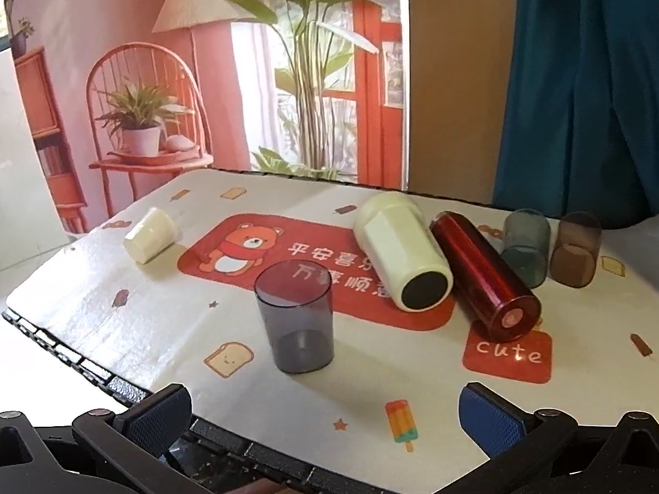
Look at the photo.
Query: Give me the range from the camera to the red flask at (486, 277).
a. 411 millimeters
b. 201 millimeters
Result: a.
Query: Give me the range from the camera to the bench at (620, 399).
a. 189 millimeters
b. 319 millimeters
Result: b.
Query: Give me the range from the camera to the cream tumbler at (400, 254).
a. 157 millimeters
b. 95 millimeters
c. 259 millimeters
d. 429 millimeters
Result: d.
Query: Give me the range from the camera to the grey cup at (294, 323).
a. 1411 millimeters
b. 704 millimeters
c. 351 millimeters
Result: c.
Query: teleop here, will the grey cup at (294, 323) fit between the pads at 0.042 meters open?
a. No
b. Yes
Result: a.
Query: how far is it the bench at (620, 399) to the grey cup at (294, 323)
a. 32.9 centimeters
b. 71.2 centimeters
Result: a.
